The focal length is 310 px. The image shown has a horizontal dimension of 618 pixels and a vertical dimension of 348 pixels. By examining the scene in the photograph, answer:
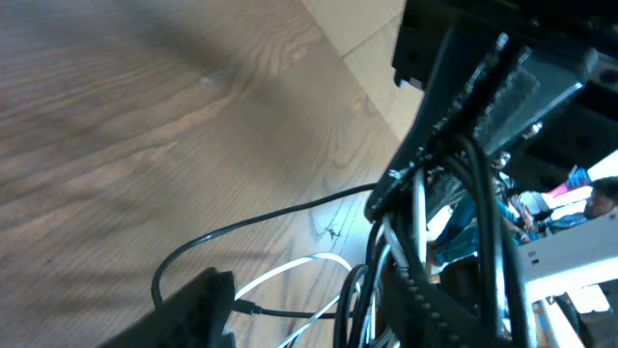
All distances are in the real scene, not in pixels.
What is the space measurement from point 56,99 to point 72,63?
46 millimetres

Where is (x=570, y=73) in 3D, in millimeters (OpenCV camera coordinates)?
(82, -32, 98)

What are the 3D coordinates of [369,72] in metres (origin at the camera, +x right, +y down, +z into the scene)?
(0.163, -0.288, 0.881)

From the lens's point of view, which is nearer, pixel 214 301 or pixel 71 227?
pixel 214 301

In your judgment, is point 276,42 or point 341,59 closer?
point 276,42

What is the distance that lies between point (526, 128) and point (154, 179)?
0.30m

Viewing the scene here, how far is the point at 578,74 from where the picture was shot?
0.10 metres

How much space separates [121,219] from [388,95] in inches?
31.07

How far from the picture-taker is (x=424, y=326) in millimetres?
74

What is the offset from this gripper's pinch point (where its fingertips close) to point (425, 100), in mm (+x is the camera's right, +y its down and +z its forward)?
(41, -60, 15)

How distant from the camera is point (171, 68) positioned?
1.253ft

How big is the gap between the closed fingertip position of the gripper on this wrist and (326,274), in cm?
35.7

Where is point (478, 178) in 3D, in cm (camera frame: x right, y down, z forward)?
(4.9, 0.1, 9.2)

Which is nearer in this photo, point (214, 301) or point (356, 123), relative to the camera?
point (214, 301)

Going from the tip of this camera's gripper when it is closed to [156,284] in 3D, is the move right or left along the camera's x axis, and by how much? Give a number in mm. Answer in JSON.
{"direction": "left", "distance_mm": 130}

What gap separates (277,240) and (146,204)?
163 millimetres

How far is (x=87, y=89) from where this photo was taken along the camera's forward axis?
0.950 feet

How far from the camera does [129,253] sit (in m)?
0.26

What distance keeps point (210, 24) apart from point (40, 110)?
11.66 inches

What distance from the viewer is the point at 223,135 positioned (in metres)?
0.40

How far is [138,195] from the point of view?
28.4cm

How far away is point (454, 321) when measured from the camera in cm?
6.3

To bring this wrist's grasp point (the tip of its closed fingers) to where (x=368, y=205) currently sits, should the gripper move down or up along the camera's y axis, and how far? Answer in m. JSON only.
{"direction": "up", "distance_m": 0.023}

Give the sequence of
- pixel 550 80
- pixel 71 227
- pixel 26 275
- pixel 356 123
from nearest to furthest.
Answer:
pixel 550 80
pixel 26 275
pixel 71 227
pixel 356 123

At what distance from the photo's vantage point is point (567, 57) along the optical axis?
0.10 metres

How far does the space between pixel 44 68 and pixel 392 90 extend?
787 mm

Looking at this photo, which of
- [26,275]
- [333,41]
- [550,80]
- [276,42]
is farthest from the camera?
[333,41]
